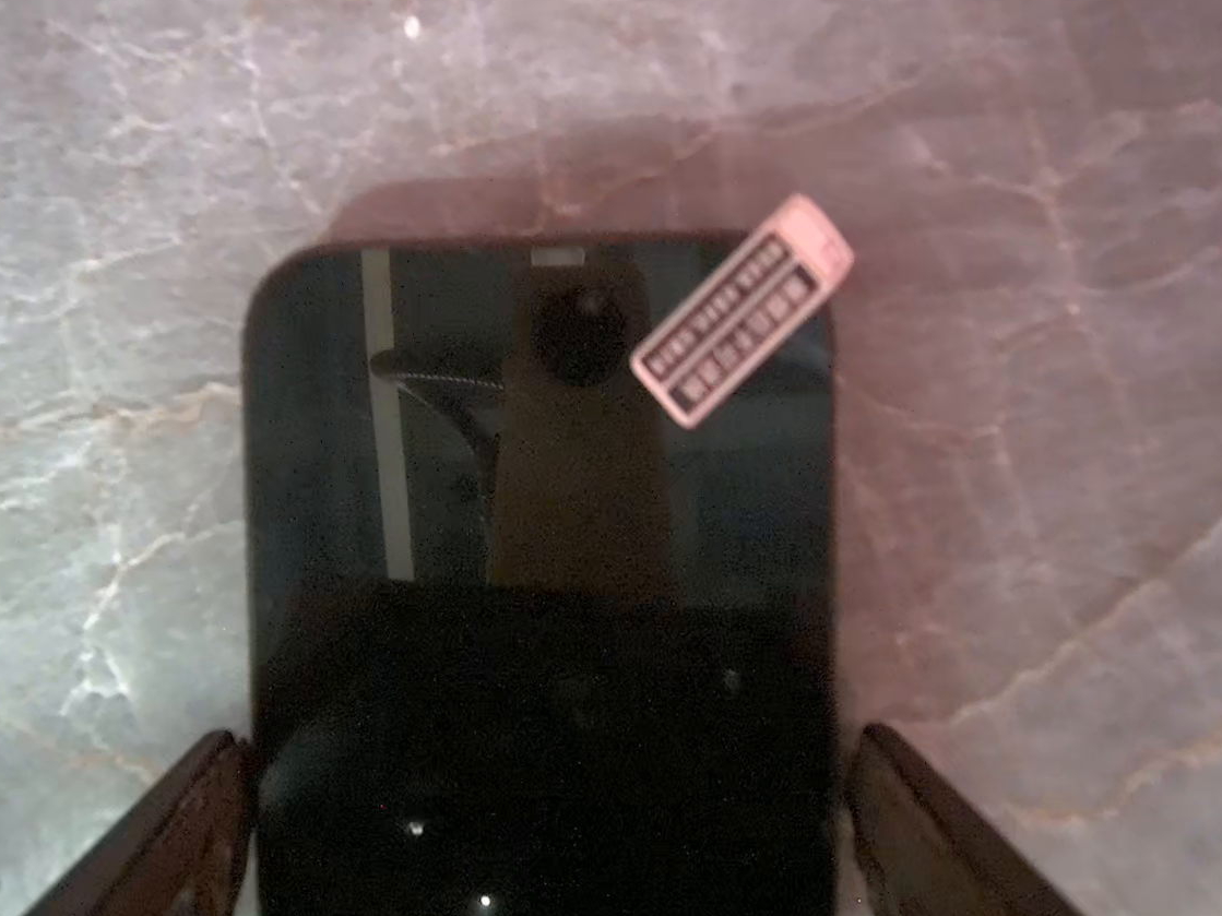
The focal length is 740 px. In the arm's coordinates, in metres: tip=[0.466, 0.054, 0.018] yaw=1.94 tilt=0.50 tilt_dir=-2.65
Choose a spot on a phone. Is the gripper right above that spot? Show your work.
Phone: pixel (543, 574)
Going straight down, the gripper lands at: (526, 778)
Gap right in the picture ≈ 0.002 m
Gap up in the picture ≈ 0.026 m
Picture right, in the arm's axes = (cos(yaw), sin(yaw)) = (cos(1.94), sin(1.94)) = (-0.361, 0.933)
Picture up, in the arm's axes = (-sin(yaw), cos(yaw)) = (-0.933, -0.361)
Move = gap right * picture right + gap up * picture up = 0.002 * (-0.361, 0.933) + 0.026 * (-0.933, -0.361) = (-0.025, -0.008) m
Goal = tip + move = (0.466, 0.054) + (-0.025, -0.008) = (0.441, 0.046) m
Distance to move = sqrt((-0.025)^2 + (-0.008)^2) = 0.026 m
Lined up (within 0.02 m)? 0.026 >= 0.02, so no
